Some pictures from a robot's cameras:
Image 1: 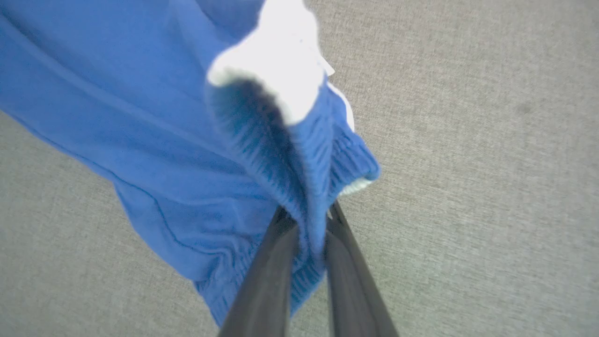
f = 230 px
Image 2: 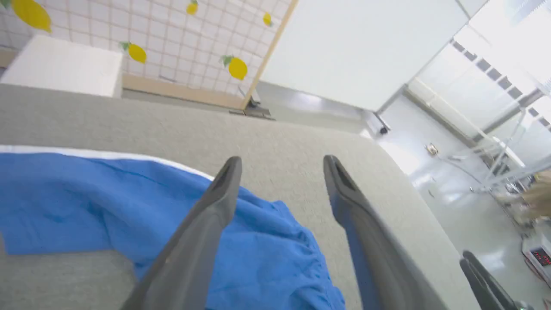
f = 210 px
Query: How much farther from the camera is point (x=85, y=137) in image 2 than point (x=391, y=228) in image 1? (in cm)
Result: 10.8
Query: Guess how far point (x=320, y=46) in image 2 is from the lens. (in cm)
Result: 105.2
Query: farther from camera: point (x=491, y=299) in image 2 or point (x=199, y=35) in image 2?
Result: point (x=199, y=35) in image 2
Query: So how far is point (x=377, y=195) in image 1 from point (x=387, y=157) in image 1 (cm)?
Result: 2.3
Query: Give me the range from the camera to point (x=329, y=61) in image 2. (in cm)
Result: 114.3
